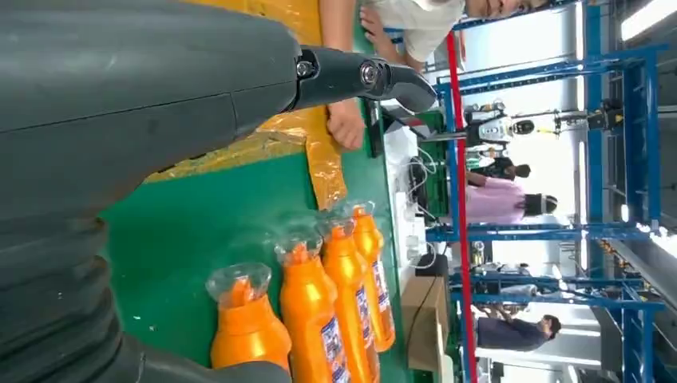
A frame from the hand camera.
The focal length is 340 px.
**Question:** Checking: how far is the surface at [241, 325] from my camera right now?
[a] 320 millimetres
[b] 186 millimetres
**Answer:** a

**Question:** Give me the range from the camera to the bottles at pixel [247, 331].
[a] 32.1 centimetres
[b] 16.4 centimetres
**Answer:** a

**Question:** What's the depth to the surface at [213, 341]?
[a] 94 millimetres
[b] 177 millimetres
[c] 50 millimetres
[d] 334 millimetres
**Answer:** d

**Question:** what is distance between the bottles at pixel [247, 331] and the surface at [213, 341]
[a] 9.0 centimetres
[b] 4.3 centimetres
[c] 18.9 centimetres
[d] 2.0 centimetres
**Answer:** b

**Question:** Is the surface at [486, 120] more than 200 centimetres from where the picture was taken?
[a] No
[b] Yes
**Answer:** b

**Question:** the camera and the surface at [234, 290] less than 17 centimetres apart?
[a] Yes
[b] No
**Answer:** b

